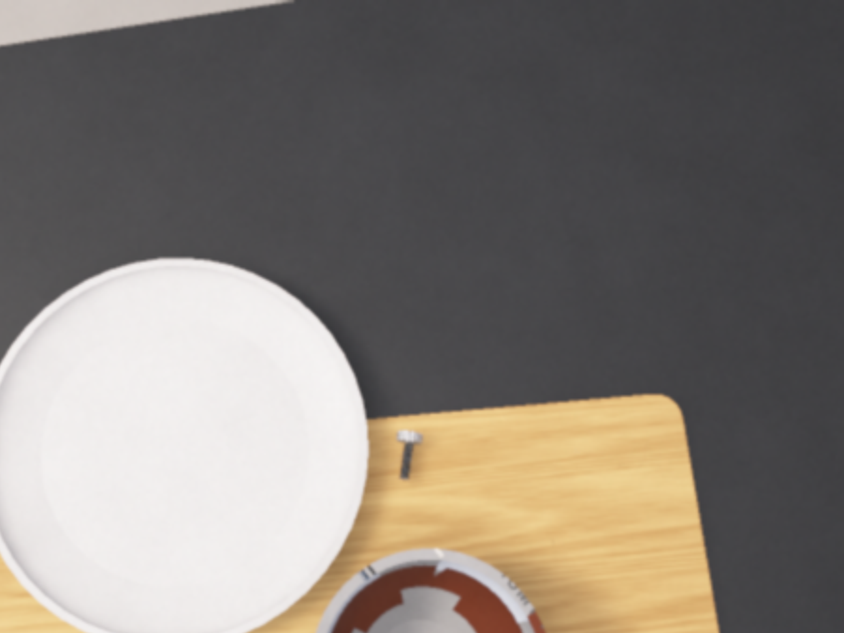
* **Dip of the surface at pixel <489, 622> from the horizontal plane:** 53 degrees
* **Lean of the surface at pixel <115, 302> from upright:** 70 degrees
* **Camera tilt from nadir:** 16 degrees
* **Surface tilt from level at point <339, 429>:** 21 degrees
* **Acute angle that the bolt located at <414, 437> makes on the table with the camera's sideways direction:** 83 degrees
